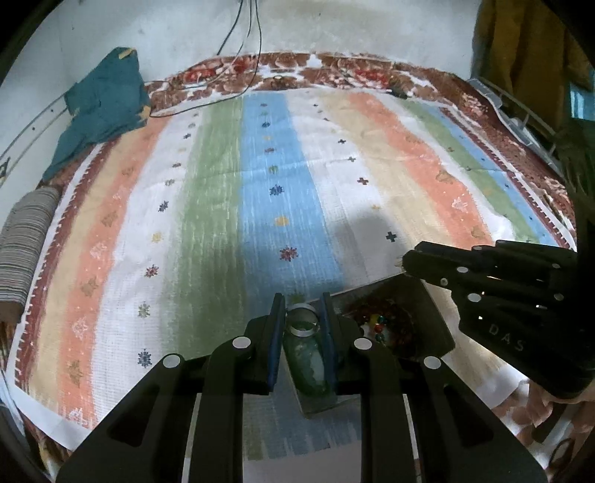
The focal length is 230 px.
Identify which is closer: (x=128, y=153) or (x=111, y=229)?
(x=111, y=229)

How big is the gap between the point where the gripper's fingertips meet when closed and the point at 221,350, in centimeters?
6.5

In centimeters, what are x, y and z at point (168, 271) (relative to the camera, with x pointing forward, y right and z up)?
(25.5, -17.0, -3.3)

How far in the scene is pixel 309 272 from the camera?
269 millimetres

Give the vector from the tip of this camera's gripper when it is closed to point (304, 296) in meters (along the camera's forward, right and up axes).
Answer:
(0.121, 0.004, -0.022)

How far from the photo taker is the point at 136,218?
0.30 metres

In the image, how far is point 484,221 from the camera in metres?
0.33

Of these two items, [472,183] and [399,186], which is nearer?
[399,186]

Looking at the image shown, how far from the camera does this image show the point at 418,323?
0.20m

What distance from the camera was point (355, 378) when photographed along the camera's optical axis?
0.211 feet

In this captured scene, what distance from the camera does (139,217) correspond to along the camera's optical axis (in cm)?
30.4

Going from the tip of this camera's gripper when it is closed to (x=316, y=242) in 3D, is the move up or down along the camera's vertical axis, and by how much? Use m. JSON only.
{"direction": "up", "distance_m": 0.038}

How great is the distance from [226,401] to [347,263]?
240mm

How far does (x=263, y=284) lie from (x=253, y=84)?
707mm

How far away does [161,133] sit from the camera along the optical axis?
0.46 metres

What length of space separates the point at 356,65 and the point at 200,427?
41.22 inches

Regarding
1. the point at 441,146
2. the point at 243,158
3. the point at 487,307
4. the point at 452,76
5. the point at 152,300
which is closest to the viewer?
the point at 487,307

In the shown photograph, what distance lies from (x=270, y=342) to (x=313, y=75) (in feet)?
2.88

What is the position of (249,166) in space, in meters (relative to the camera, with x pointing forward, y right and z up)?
(0.377, -0.091, 0.139)

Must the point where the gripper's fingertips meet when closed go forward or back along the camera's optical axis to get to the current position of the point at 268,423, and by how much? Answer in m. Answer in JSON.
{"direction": "forward", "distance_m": 0.032}

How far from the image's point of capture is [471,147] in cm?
50.6

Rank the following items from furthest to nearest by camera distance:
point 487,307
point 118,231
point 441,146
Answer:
1. point 441,146
2. point 118,231
3. point 487,307

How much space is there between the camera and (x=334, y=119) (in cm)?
48.7

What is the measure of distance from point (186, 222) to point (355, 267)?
242 millimetres

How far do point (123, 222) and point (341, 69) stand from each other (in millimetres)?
876

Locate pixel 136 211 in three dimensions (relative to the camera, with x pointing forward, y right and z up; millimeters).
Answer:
(310, -278, 56)

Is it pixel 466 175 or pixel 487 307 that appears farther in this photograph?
pixel 466 175
